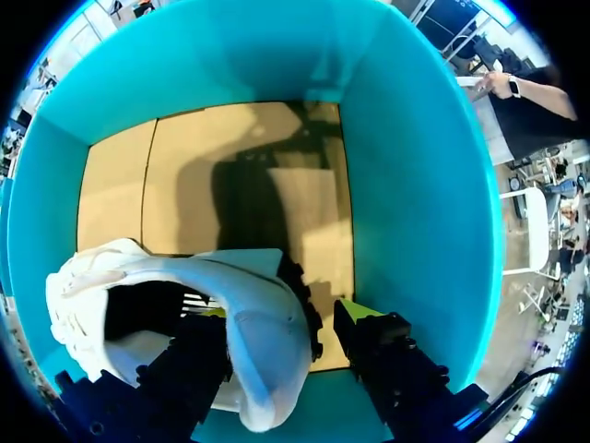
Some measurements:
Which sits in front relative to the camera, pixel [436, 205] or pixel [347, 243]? pixel [436, 205]
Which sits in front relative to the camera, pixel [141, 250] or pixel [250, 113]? pixel [141, 250]
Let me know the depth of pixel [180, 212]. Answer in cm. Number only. 15.8
